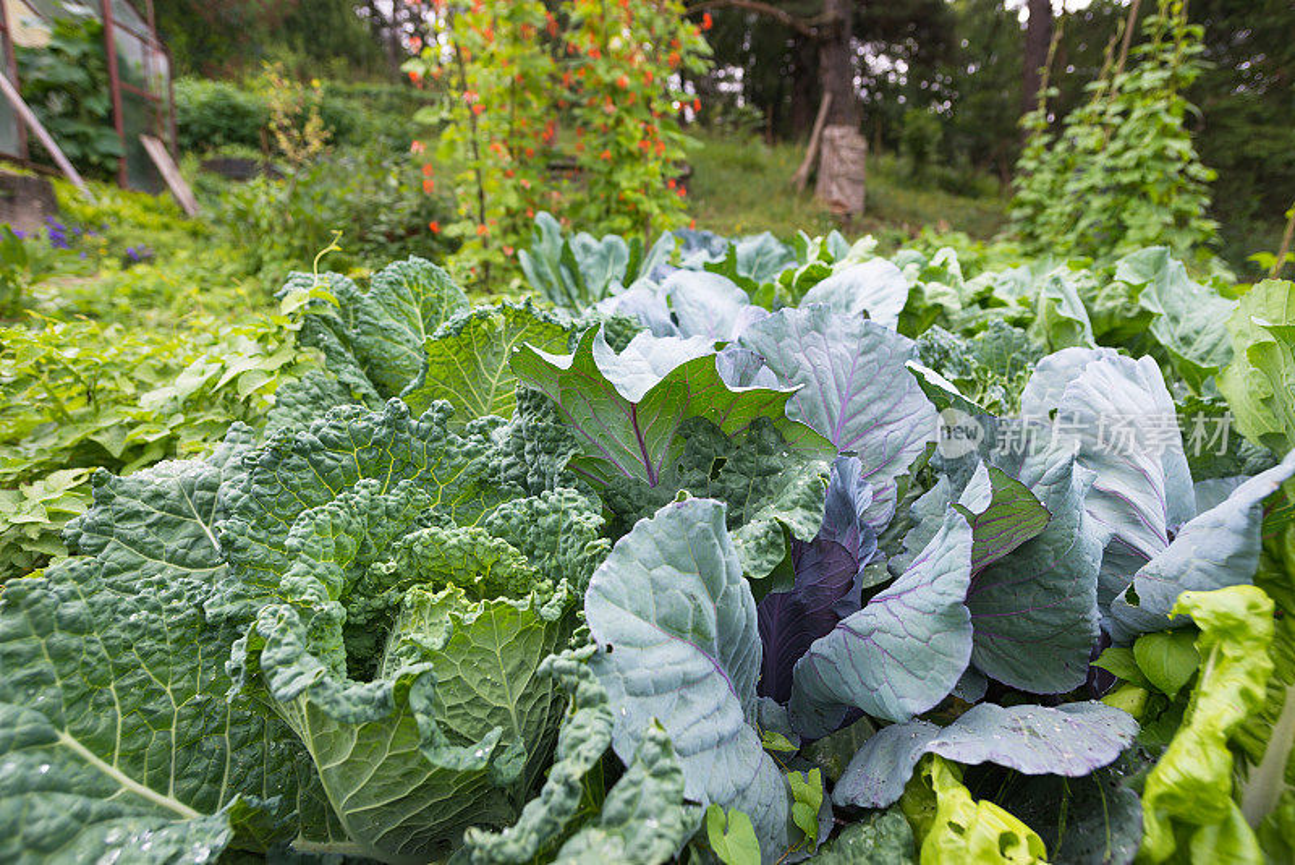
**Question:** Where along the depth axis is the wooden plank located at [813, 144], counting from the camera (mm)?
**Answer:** About 4817 millimetres from the camera.

